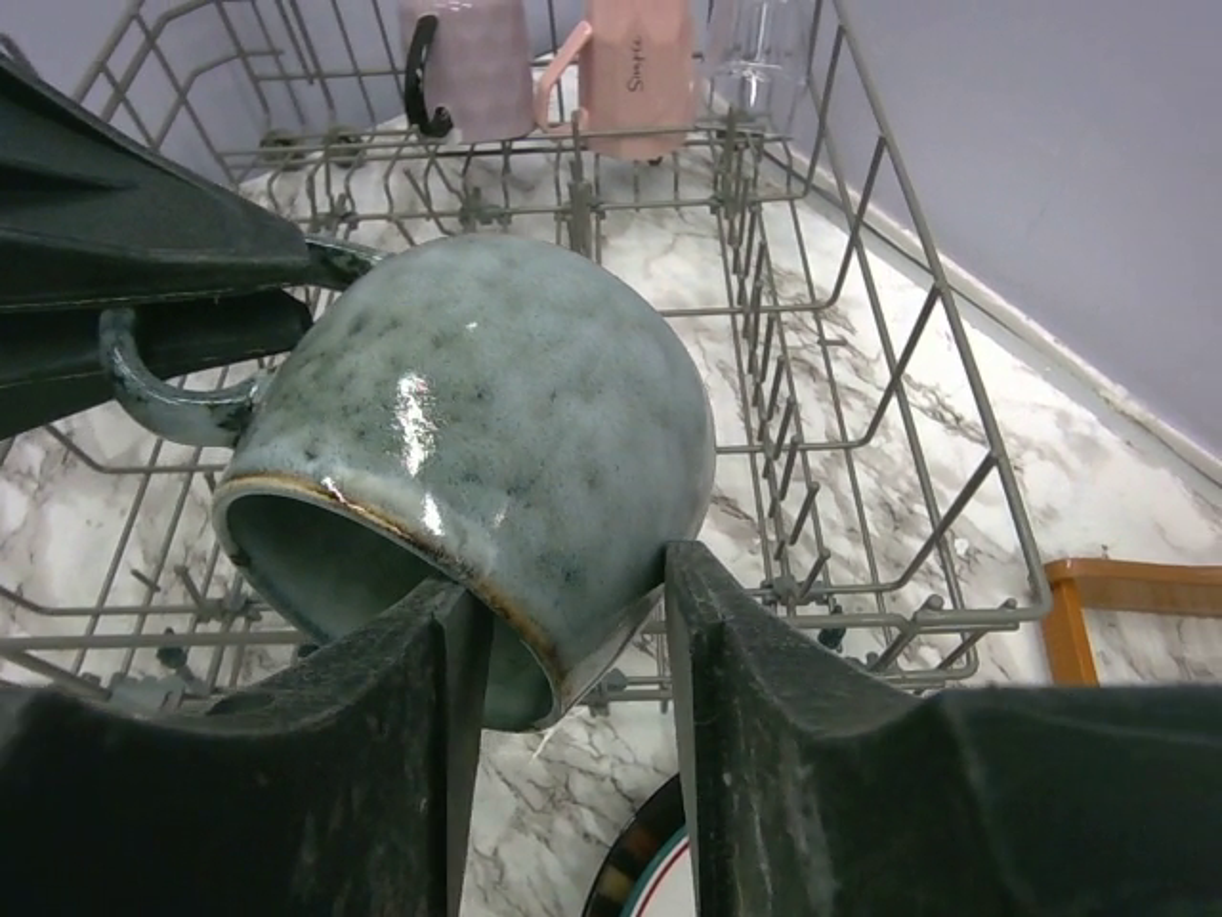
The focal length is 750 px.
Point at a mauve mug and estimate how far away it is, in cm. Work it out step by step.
Position in the image: (468, 46)
Edge pixels: (404, 72), (529, 69)
Size in pixels = sqrt((529 - 404)^2 + (72 - 69)^2) = 125 px
Physical size: about 8.5 cm
Distance = focal length * physical size / size in pixels = 750 * 8.5 / 125 = 51.0 cm
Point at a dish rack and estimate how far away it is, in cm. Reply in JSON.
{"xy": [846, 520], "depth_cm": 44.7}
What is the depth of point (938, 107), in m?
0.51
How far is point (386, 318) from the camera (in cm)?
13.0
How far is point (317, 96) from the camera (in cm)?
62.1
